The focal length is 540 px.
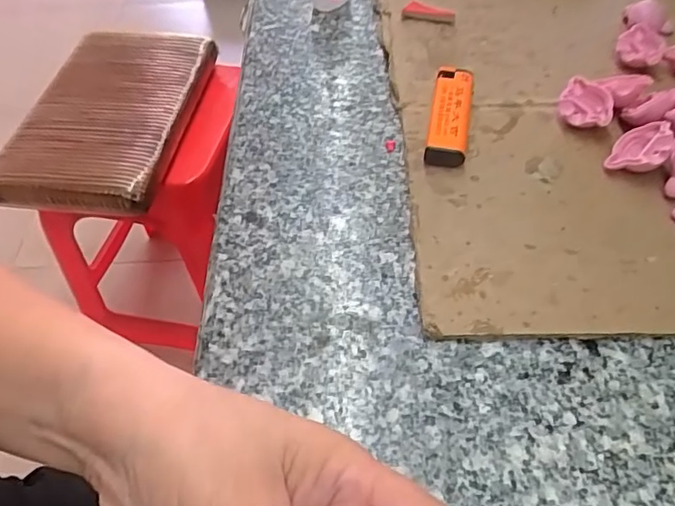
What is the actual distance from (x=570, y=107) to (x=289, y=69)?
191 millimetres

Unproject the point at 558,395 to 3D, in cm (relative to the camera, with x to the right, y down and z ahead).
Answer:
(9.4, 6.1, 22.8)

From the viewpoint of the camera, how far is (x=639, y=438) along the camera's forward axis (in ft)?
0.710

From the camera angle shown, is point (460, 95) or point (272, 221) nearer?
point (272, 221)

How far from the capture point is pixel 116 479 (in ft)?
0.549

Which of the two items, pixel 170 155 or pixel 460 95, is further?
pixel 170 155

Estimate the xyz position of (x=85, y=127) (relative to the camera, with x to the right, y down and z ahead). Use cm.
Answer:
(-34.3, -17.1, 73.1)

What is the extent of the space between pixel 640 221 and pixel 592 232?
1.06 inches

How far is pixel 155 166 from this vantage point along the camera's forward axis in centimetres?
67.5

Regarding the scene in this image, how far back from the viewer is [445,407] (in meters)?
0.227

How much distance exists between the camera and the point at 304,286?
10.49 inches

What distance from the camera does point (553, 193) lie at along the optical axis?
0.295 meters

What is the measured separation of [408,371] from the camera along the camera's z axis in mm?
237

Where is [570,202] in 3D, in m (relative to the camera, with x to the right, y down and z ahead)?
(0.126, -0.027, 0.291)

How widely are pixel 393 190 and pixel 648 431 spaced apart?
0.553 feet

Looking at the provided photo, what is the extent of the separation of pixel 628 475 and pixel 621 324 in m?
0.066

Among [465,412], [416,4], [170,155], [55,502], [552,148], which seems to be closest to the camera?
[465,412]

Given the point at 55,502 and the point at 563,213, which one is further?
the point at 55,502

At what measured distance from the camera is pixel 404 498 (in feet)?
0.519

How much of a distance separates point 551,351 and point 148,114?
65.9 centimetres

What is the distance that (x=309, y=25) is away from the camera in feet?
1.374

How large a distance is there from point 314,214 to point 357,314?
68mm

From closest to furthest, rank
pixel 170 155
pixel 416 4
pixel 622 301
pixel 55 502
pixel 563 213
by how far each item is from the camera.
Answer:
pixel 622 301, pixel 563 213, pixel 55 502, pixel 416 4, pixel 170 155
